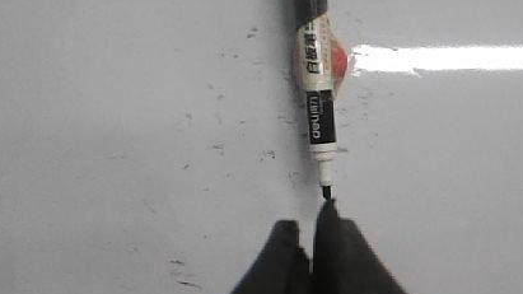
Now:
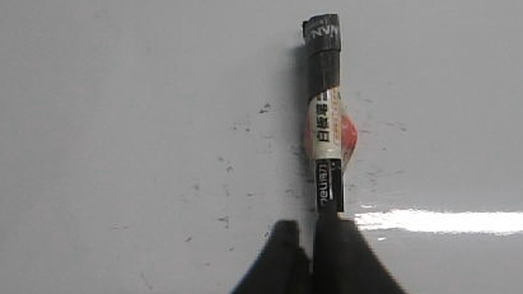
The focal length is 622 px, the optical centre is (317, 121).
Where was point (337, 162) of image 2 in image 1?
[328, 93]
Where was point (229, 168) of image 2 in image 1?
[220, 96]
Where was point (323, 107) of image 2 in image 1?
[312, 37]
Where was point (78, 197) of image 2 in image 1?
[73, 130]
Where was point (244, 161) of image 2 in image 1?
[235, 88]
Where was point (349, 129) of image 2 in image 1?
[339, 53]
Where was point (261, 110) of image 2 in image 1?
[248, 34]
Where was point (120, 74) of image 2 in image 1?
[99, 1]
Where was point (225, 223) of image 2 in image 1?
[220, 150]
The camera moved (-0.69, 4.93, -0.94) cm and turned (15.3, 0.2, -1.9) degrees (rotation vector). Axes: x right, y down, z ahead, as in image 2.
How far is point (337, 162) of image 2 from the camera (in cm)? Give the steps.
Match in image 1: (328, 93)
Lens distortion: small
With the camera's turn undone = (328, 93) rotated by (-15.3, -0.2, 1.9) degrees = (324, 262)
Shift in y = 262 − 162 = 100 px
Pixels from centre = 262 − 121 = 141 px
Depth = (focal length × move down − pixels from centre × move ahead) ÷ shift = (622 × 4.93 − 141 × (-0.94)) ÷ 100 = (3066.46 − (-132.54)) ÷ 100 = 3199 ÷ 100 = 32.0 cm
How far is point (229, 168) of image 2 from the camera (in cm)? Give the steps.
Match in image 1: (220, 96)
Lens distortion: small
With the camera's turn undone = (220, 96) rotated by (-15.3, -0.2, 1.9) degrees = (213, 261)
Shift in y = 261 − 168 = 93 px
Pixels from centre = 261 − 121 = 140 px
Depth = (focal length × move down − pixels from centre × move ahead) ÷ shift = (622 × 4.93 − 140 × (-0.94)) ÷ 93 = (3066.46 − (-131.6)) ÷ 93 = 3198.06 ÷ 93 = 34.4 cm
